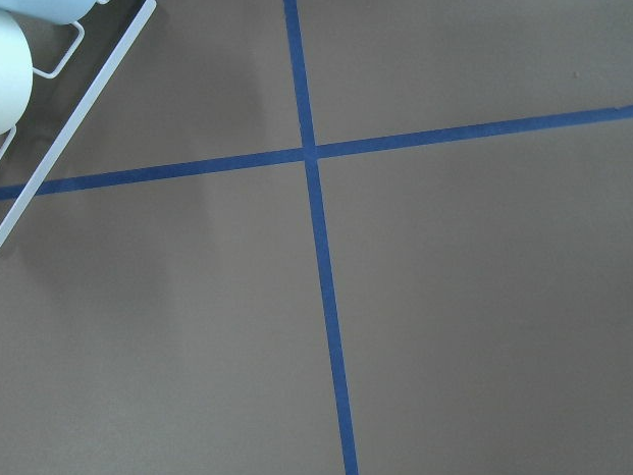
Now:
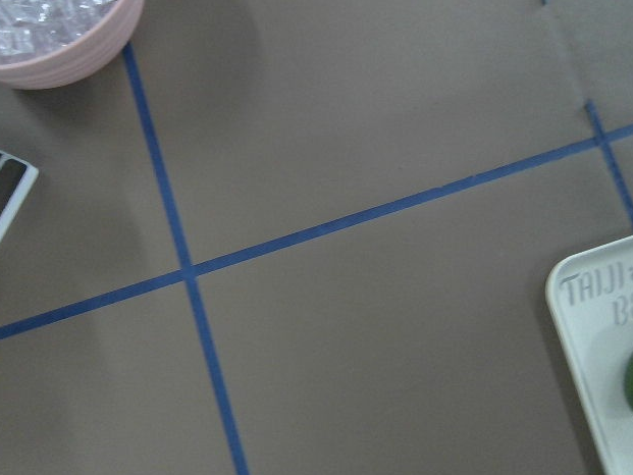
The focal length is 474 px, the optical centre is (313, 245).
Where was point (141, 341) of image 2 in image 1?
[248, 218]
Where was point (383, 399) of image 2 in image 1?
[497, 331]
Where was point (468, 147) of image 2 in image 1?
out of view
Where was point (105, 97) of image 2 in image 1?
out of view
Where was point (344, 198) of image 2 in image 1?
[502, 99]
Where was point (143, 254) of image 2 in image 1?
[264, 122]
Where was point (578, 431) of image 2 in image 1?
out of view
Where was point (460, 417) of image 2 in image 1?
[575, 367]
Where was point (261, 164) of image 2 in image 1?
[414, 40]
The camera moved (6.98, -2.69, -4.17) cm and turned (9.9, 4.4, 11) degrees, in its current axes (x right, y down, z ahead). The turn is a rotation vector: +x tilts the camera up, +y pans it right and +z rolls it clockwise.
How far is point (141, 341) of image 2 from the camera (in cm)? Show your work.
Same point in image 1: (248, 218)
Lens distortion: small
With the camera's turn undone = (248, 218) rotated by (-9.9, -4.4, -11) degrees = (214, 317)
Shift in x = 214 − 141 = 73 px
Pixels from centre = 214 − 313 = -99 px
Depth = (focal length × move right − pixels from centre × move ahead) / shift = (474 × 6.98 − (-99) × (-4.17)) / 73 = (3308.52 − 412.83) / 73 = 2895.69 / 73 = 39.7 cm
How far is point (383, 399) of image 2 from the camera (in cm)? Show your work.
Same point in image 1: (497, 331)
Lens distortion: small
With the camera's turn undone = (497, 331) rotated by (-9.9, -4.4, -11) degrees = (484, 380)
Shift in x = 484 − 383 = 101 px
Pixels from centre = 484 − 313 = 171 px
Depth = (focal length × move right − pixels from centre × move ahead) / shift = (474 × 6.98 − 171 × (-4.17)) / 101 = (3308.52 − (-713.07)) / 101 = 4021.59 / 101 = 39.8 cm
